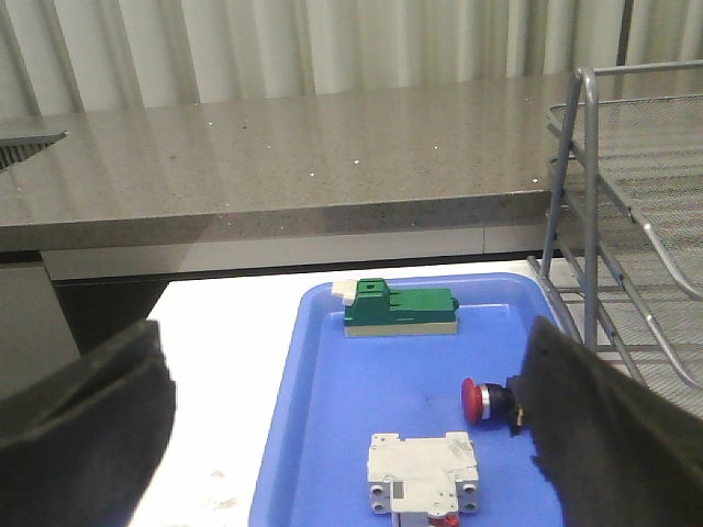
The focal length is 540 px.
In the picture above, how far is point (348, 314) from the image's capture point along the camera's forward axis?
57.1 cm

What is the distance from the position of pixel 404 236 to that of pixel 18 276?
524 mm

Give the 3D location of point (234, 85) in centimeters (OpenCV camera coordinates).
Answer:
(-27.4, -35.8, 125.7)

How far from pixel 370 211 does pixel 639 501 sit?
0.605m

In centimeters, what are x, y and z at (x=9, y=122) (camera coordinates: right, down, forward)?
(-80.3, -27.3, 127.1)

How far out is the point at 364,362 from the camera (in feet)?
1.774

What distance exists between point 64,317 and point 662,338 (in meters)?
0.739

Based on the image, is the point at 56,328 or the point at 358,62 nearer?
the point at 56,328

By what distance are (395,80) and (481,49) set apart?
19.9 centimetres

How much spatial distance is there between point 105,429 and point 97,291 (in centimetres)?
74.5

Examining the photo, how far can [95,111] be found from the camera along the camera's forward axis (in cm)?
129.0

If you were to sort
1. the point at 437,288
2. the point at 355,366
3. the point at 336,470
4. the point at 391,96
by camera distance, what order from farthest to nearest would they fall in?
the point at 391,96, the point at 437,288, the point at 355,366, the point at 336,470

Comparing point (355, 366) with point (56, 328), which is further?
point (56, 328)

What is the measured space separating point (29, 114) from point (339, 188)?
100.5 cm

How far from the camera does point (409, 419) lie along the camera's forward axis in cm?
46.9

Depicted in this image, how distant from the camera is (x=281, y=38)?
1.198 meters

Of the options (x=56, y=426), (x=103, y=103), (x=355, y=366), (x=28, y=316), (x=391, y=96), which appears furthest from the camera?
(x=103, y=103)

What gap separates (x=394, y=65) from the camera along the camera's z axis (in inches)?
47.54

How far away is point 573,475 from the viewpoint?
3.37 inches

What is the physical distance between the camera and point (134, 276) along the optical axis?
74.0cm

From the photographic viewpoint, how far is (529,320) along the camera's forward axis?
0.557m

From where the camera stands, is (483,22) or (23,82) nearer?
(483,22)

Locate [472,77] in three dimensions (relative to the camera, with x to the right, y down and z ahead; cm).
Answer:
(27.2, -36.5, 122.0)
